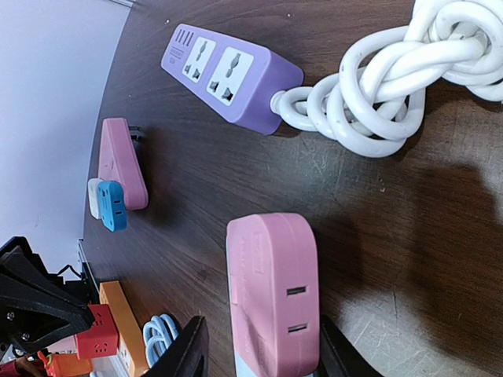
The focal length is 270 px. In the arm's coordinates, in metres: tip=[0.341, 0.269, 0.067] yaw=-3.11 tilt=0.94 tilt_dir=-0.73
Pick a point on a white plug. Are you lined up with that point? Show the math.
White plug: at (93, 182)
Where the gripper would land if it went straight down: (259, 329)
Gap right in the image ≈ -0.325 m
Gap up in the image ≈ 0.107 m
Image right, in the arm's axes = (cos(yaw), sin(yaw)) = (cos(-3.11), sin(-3.11)) = (-1.000, -0.032)
Image up, in the arm's axes = (-sin(yaw), cos(yaw)) = (0.032, -1.000)
Move = gap right * image right + gap up * image up = -0.325 * (-1.000, -0.032) + 0.107 * (0.032, -1.000) = (0.328, -0.097) m
Target = tip + move = (0.341, 0.269) + (0.328, -0.097) = (0.669, 0.172) m
Length of the move = sqrt(0.328^2 + (-0.097)^2) = 0.342 m
Lined up (within 0.02 m)? 0.342 >= 0.02, so no
